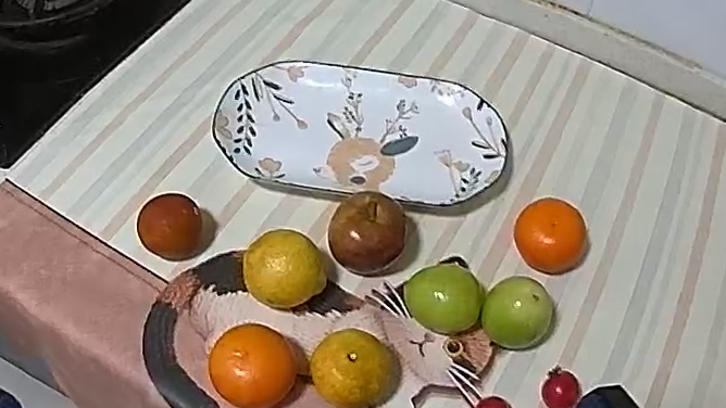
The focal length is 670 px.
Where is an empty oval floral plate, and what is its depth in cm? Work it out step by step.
Pixel: (360, 135)
Opposite edges: (212, 113), (512, 157)
Size in the image = sqrt((512 - 212)^2 + (157 - 113)^2) = 303 px
Actual size ≈ 28.7 cm
Depth = focal length * actual size / size in the image = 670 * 28.7 / 303 = 63.5 cm
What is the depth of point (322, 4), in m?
0.775
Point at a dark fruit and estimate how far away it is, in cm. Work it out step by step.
Pixel: (171, 227)
Opposite edges: (146, 201), (199, 253)
Size in the image = sqrt((199 - 146)^2 + (253 - 201)^2) = 74 px
Actual size ≈ 6.3 cm
Depth = focal length * actual size / size in the image = 670 * 6.3 / 74 = 57.0 cm
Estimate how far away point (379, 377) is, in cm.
46.5
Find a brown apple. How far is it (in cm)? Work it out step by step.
Pixel: (368, 232)
Opposite edges: (331, 216), (404, 252)
Size in the image = sqrt((404 - 331)^2 + (252 - 216)^2) = 81 px
Actual size ≈ 6.5 cm
Depth = focal length * actual size / size in the image = 670 * 6.5 / 81 = 53.8 cm
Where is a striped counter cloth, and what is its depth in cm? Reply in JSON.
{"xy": [670, 219], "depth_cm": 57.8}
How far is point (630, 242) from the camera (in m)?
0.567
